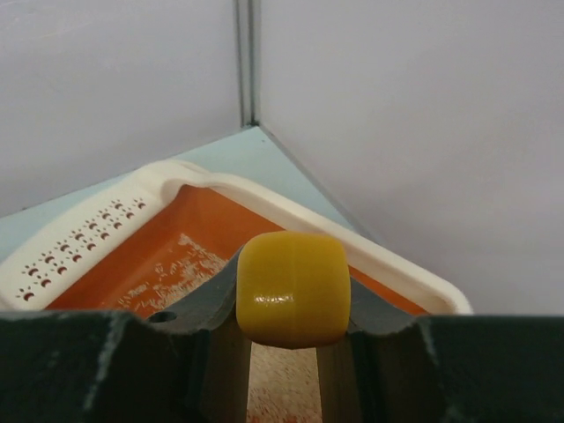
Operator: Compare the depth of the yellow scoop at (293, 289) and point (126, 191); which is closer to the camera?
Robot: The yellow scoop at (293, 289).
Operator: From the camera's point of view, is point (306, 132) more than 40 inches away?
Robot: No.
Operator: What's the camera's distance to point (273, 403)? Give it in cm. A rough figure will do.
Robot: 34 centimeters.
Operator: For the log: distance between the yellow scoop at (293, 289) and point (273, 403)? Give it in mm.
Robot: 316 millimeters.
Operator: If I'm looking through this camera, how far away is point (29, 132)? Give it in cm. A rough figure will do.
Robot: 46 centimeters.
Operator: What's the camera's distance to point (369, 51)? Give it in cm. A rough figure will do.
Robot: 36 centimeters.
